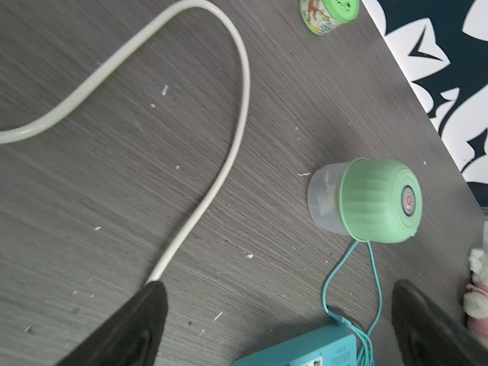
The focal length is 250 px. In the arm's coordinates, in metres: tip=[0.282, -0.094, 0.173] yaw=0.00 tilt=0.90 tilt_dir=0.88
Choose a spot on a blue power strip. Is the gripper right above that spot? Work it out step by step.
Blue power strip: at (316, 359)
Going straight down, the gripper lands at: (161, 243)
Error right in the picture ≈ 0.157 m
Error up in the picture ≈ -0.122 m
Picture right, in the arm's axes = (cos(yaw), sin(yaw)) = (cos(0.00), sin(0.00)) = (1.000, 0.000)
Picture up, in the arm's axes = (-sin(yaw), cos(yaw)) = (0.000, 1.000)
Move = error right × picture right + error up × picture up = 0.157 × (1.000, 0.000) + (-0.122) × (0.000, 1.000) = (0.157, -0.122) m
Target = tip + move = (0.282, -0.094) + (0.157, -0.122) = (0.439, -0.216) m
Distance to move = √(0.157² + (-0.122)²) = 0.199 m
Lined up (within 0.02 m)? 0.199 ≥ 0.02, so no
